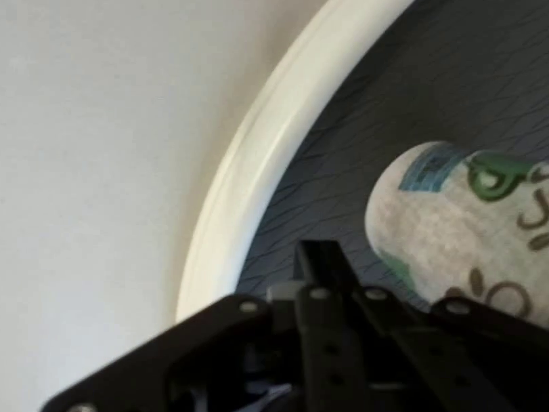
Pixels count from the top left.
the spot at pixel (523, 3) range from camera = 22.7 cm
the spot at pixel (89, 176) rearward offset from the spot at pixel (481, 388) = 9.9 cm
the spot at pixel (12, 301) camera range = 19.4 cm
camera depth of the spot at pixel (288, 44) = 20.1 cm
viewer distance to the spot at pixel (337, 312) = 12.1 cm
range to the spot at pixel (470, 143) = 24.5 cm
